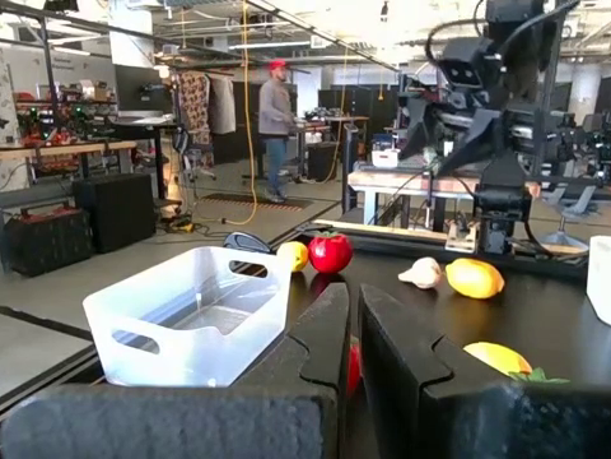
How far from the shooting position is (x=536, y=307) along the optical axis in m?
0.546

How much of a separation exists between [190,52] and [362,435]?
18.399ft

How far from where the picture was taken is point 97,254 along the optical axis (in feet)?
11.468

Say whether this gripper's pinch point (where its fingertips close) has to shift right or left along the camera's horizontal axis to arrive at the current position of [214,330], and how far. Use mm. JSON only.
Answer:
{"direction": "left", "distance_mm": 90}

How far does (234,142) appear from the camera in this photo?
18.164ft

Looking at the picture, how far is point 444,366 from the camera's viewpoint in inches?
2.46

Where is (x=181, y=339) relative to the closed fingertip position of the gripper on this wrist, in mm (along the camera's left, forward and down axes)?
(114, 228, 70)

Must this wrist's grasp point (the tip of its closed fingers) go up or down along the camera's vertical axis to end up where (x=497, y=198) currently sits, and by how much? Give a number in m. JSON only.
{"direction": "up", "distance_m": 0.071}

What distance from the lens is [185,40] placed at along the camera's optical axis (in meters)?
5.145

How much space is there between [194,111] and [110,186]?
1654 mm

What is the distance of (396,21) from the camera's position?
487.4cm

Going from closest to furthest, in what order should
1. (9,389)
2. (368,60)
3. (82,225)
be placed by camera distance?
(9,389) < (82,225) < (368,60)

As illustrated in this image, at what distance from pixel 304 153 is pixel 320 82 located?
915 mm

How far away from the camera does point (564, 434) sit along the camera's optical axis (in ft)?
0.112

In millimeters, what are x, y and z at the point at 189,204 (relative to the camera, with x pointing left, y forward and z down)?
(1391, 4984, -296)

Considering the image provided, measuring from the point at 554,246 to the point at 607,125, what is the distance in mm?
1219

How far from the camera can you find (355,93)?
504.4 centimetres

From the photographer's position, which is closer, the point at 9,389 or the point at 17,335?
the point at 9,389

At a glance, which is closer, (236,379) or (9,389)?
(236,379)

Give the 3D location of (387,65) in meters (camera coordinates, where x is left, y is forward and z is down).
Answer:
(-0.981, 4.891, -1.951)

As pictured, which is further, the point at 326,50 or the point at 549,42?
the point at 326,50

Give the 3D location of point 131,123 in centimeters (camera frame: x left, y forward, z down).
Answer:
(149.9, 360.2, -91.8)

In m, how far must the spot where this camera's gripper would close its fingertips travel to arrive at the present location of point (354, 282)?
0.532

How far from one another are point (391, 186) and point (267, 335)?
1.490 m

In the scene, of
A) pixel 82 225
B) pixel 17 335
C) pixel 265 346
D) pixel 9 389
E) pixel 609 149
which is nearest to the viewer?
pixel 265 346

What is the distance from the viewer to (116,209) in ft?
11.727

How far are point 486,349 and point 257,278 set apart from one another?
271 mm
